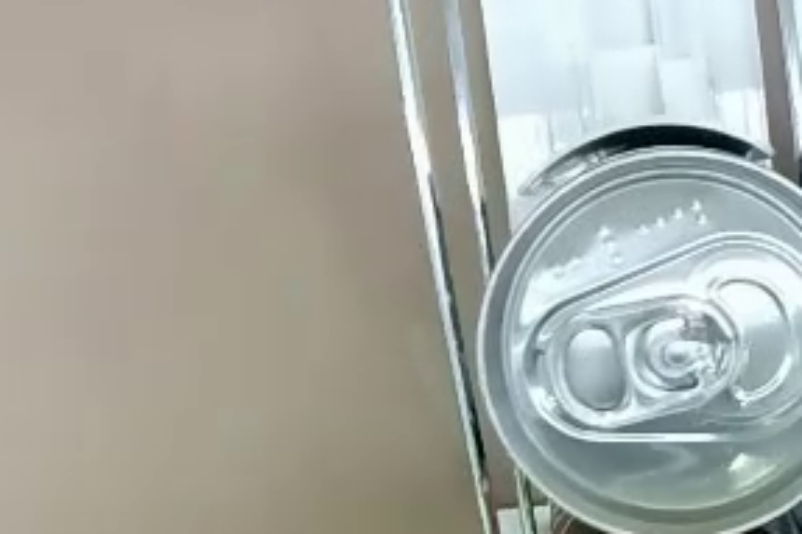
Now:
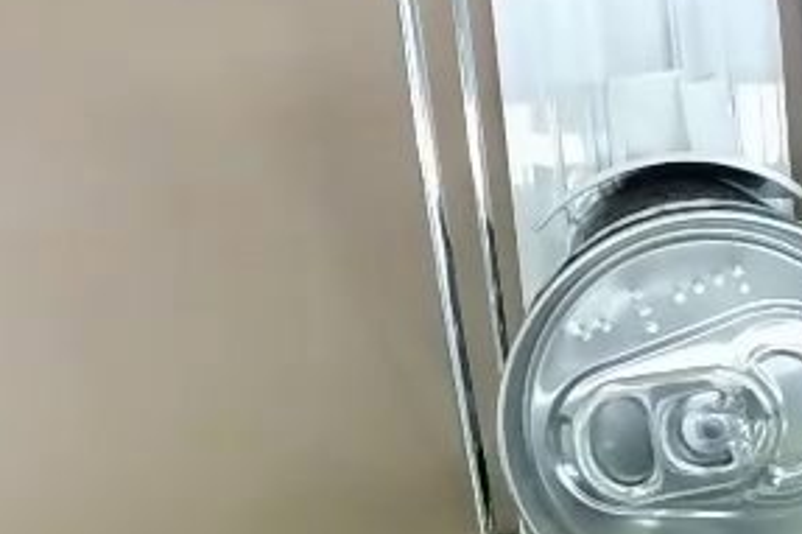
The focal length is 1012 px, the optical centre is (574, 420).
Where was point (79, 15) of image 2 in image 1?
[88, 17]
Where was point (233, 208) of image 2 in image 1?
[238, 196]
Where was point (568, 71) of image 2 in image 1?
[553, 54]
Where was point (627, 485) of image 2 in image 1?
[599, 410]
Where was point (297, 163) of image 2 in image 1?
[298, 152]
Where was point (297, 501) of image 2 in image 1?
[305, 479]
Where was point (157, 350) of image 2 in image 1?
[168, 336]
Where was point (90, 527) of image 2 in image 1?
[105, 510]
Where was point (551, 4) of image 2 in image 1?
out of view
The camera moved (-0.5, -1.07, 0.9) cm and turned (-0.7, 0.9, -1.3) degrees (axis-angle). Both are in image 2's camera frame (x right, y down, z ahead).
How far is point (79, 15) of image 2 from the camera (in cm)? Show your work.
In image 1: (88, 17)
Lens distortion: too large to triangulate
Depth ≈ 22.5 cm
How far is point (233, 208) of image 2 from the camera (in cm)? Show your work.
In image 1: (238, 196)
Lens distortion: too large to triangulate
Depth ≈ 24.0 cm
